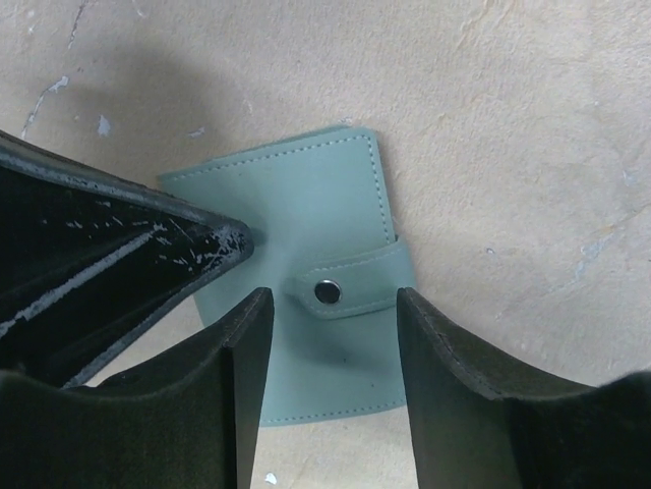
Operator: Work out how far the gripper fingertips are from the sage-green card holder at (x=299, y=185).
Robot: 4.1 centimetres
